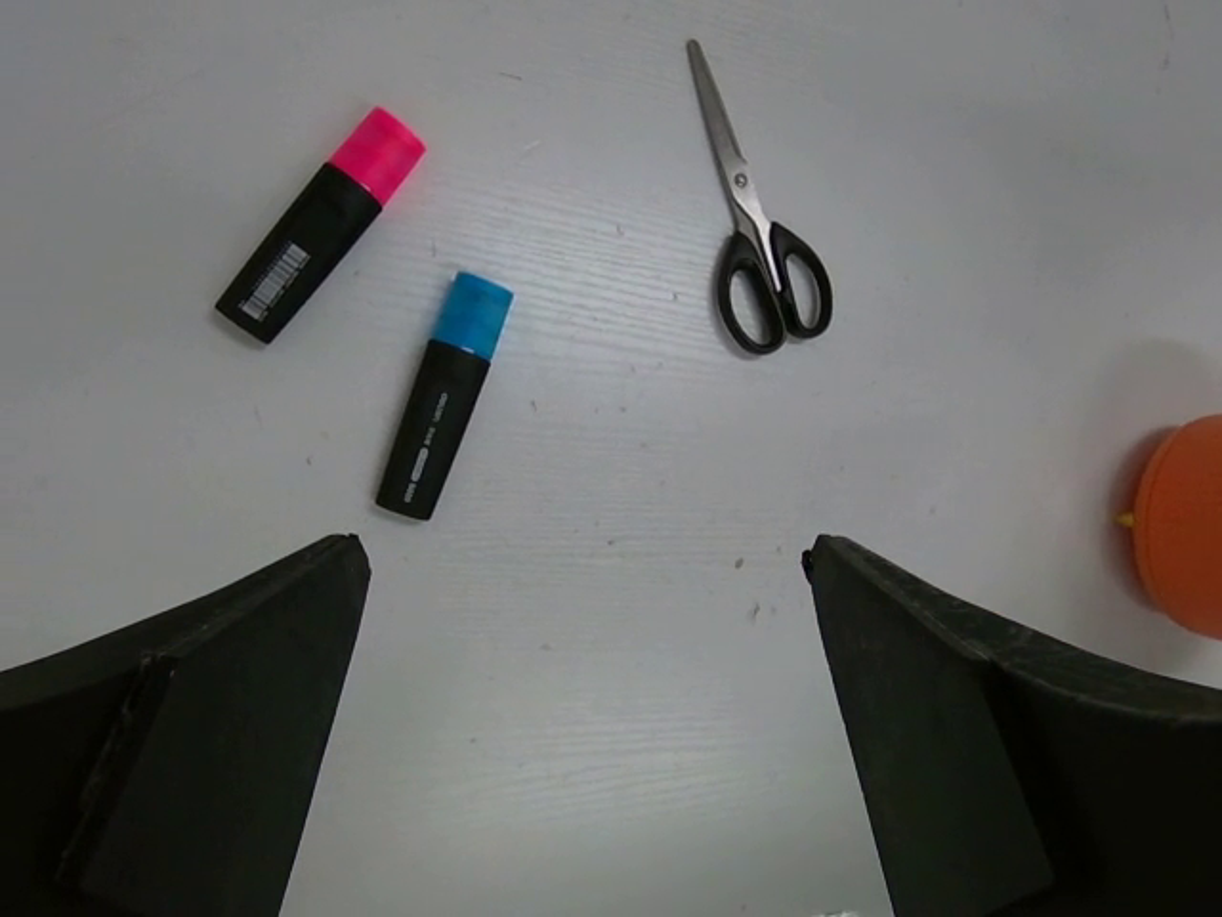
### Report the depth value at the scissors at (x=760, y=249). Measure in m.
0.374 m

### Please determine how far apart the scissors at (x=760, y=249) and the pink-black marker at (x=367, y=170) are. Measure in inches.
7.4 in

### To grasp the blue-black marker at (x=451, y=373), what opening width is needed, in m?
0.026 m

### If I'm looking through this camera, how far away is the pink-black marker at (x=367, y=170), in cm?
29.5 cm

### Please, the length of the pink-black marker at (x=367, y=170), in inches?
4.1 in

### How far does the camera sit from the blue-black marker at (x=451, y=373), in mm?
309 mm

